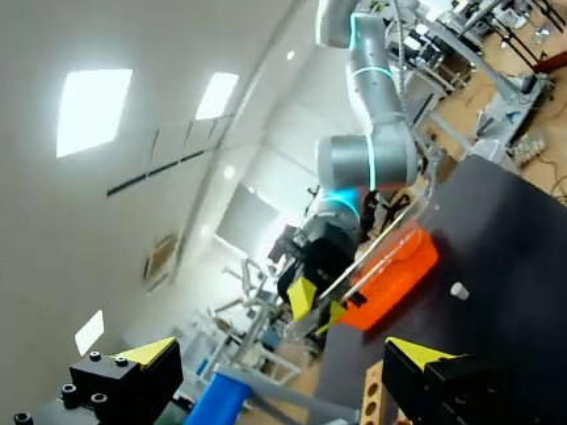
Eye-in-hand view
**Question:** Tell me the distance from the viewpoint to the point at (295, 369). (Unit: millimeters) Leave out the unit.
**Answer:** 2941

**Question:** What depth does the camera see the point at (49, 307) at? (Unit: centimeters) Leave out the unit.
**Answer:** 192.3

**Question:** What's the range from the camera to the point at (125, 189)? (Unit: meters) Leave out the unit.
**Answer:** 2.482

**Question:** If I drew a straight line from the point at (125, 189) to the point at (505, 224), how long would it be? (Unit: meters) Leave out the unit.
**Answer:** 2.899

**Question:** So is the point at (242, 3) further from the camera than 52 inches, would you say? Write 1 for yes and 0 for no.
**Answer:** 1

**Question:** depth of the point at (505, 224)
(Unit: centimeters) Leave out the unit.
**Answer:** 35.6

